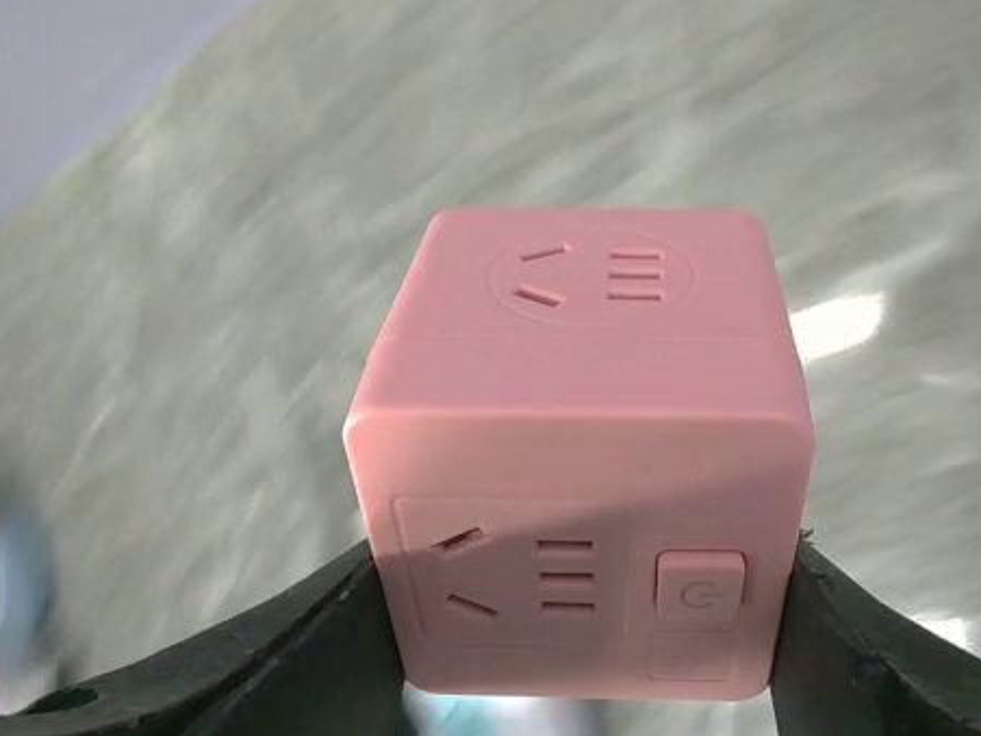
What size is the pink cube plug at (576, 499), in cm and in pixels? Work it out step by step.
Physical size ≈ 7.9 cm
Edges: (573, 695), (582, 211)
Size in pixels = sqrt((582 - 573)^2 + (695 - 211)^2) = 484 px
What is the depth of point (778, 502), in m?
0.111
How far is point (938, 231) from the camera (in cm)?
27.9
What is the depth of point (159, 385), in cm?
52.5
